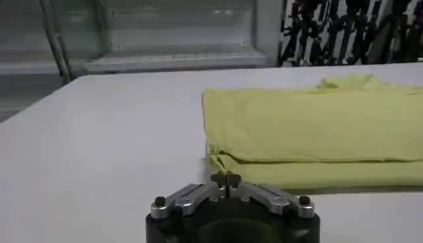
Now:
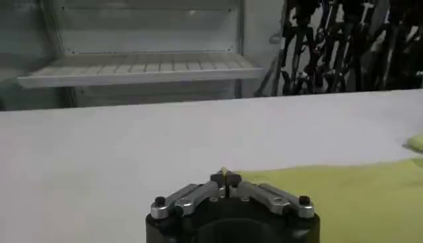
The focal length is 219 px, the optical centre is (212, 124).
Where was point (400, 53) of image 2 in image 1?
[406, 42]
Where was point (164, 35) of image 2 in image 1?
[190, 32]
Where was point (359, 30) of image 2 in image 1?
[366, 21]
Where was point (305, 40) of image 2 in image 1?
[309, 31]
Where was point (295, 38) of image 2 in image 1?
[301, 30]
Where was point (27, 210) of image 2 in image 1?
[120, 105]
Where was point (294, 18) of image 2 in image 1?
[299, 13]
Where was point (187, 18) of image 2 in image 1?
[208, 16]
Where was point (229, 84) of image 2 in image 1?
hidden
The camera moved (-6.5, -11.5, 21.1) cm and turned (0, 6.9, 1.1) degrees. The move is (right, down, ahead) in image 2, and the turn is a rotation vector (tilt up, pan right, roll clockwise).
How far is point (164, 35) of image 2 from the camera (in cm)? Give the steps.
Match in image 1: (190, 32)
Lens distortion: small
With the camera's turn undone = (190, 32) rotated by (0, -6.9, -1.1) degrees = (161, 31)
Disparity in y = 31 − 35 = -4 px, too small to triangulate
Depth ≈ 111.6 cm
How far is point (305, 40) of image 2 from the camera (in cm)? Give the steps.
Match in image 1: (309, 31)
Lens distortion: small
With the camera's turn undone = (309, 31) rotated by (0, -6.9, -1.1) degrees = (277, 34)
Disparity in x = 277 − 305 = -28 px
Pixels from centre = 277 − 212 = 65 px
Depth = (focal length × move right − pixels from centre × move ahead) / disparity = (219 × (-6.5) − 65 × 21.1) / (-28) = (-1423.5 − 1371.5) / (-28) = -2795 / (-28) = 99.8 cm
